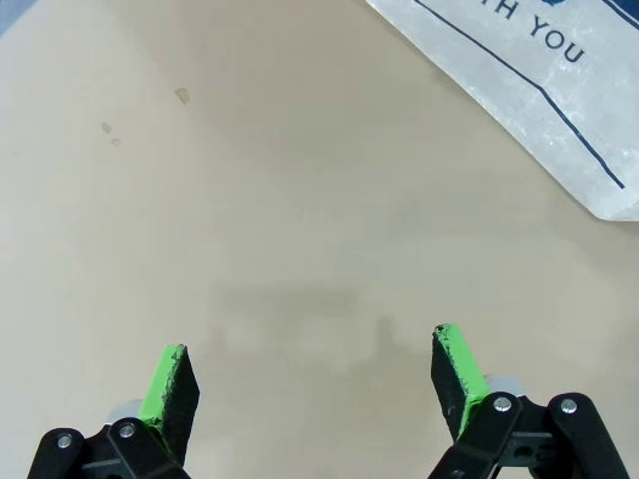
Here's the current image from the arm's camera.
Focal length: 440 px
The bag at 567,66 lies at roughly 7.1 inches from the camera.
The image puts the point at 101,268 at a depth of 10.6 inches.
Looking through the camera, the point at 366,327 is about 9.8 inches away.
